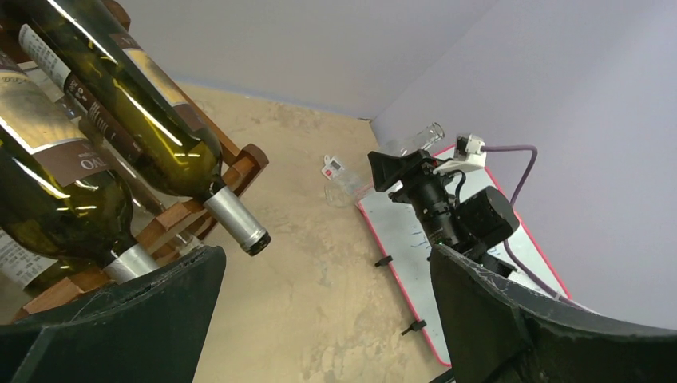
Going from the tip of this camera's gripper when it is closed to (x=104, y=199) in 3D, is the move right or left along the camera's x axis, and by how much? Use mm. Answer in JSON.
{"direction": "left", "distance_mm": 156}

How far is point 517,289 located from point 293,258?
1.920 feet

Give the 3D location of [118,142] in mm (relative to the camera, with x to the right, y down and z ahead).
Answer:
(-186, -43, 280)

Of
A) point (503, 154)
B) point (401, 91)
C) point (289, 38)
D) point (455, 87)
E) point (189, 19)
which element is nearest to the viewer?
point (189, 19)

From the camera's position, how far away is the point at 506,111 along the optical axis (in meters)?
0.806

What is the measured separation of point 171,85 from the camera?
30.2 centimetres

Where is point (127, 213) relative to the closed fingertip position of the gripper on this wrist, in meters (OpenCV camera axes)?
(-0.152, -0.011, 0.102)

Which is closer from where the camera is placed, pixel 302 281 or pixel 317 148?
pixel 302 281

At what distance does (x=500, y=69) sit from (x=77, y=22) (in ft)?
2.687

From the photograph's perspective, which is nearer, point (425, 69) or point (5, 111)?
point (5, 111)

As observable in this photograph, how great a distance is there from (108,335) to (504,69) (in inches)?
35.89

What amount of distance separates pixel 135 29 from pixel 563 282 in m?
0.960

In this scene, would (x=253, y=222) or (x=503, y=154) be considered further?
(x=503, y=154)

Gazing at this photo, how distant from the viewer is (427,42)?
85.7 centimetres

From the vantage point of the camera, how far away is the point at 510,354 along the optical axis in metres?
0.079

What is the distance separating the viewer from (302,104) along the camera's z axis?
90.6 cm

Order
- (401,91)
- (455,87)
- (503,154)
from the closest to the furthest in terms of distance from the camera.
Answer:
1. (503,154)
2. (455,87)
3. (401,91)

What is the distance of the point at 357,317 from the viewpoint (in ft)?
2.212

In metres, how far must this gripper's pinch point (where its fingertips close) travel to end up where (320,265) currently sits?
0.550

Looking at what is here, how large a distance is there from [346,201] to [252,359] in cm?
40.8

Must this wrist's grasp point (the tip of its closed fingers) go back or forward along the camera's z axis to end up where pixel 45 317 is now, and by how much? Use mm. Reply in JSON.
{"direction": "back", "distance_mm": 75}

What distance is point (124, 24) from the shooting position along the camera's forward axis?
1.137 ft

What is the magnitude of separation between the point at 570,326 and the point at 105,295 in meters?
0.107

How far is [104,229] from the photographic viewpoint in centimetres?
23.5

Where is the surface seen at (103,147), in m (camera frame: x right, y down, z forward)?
(-0.205, -0.041, 0.290)

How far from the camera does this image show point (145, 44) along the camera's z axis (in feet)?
2.002

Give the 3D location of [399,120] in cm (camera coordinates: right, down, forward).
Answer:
(16.7, -22.1, 102.7)
